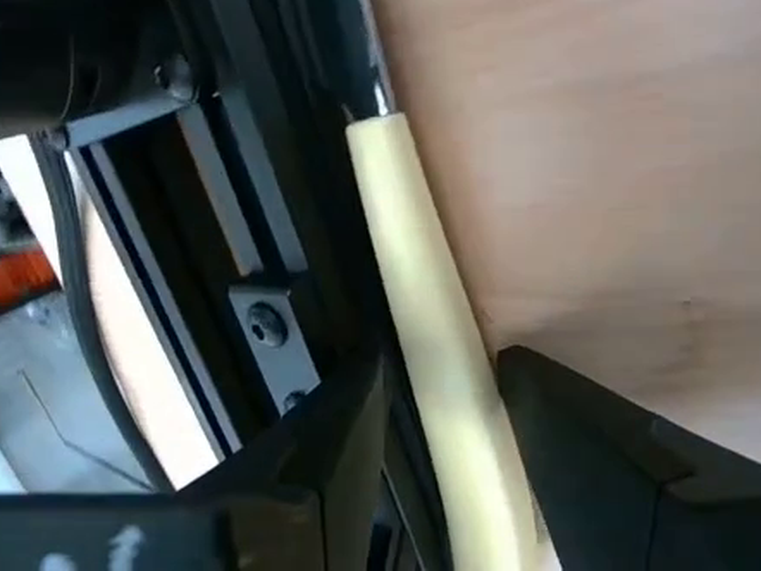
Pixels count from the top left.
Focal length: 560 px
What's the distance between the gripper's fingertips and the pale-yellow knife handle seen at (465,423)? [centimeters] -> 1.3
